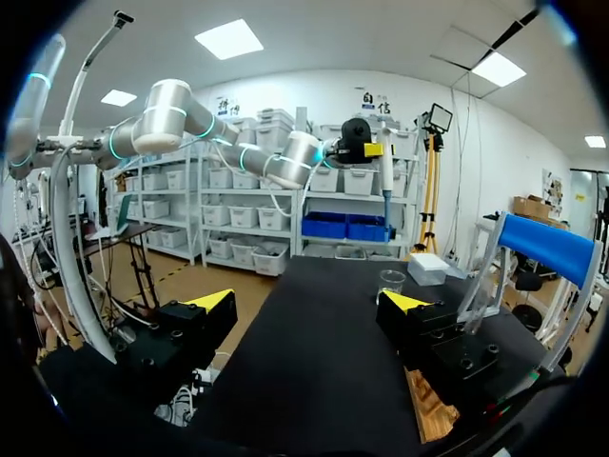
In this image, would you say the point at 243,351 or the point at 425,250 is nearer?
the point at 243,351

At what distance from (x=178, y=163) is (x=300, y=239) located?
2274 mm

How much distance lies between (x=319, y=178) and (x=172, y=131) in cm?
151.1

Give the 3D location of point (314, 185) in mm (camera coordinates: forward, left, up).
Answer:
(1827, -54, 345)

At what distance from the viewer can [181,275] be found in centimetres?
193.8

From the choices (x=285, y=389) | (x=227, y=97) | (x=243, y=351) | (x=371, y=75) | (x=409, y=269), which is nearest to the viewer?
(x=285, y=389)

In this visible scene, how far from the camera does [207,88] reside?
2368 millimetres

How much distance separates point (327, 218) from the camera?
230.8 centimetres

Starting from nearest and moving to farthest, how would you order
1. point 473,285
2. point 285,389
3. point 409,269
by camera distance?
point 285,389 → point 473,285 → point 409,269

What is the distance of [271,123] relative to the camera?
180.8 centimetres

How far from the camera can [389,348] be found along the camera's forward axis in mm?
304

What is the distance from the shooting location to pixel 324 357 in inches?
11.63

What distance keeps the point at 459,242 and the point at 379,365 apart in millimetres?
2791

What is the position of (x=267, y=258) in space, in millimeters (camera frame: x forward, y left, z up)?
(1904, 395, -347)

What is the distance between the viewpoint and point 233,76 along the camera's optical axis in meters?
2.22

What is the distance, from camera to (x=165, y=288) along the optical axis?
160.4 cm

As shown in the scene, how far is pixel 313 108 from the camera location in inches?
87.14

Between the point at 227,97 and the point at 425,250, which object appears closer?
the point at 425,250

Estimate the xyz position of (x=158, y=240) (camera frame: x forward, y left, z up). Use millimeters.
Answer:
(2415, 2274, -268)

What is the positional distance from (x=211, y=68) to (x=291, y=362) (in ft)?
10.19

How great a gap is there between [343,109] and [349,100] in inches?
6.03

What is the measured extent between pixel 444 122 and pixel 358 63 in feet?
4.42

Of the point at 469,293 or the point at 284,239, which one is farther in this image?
the point at 284,239
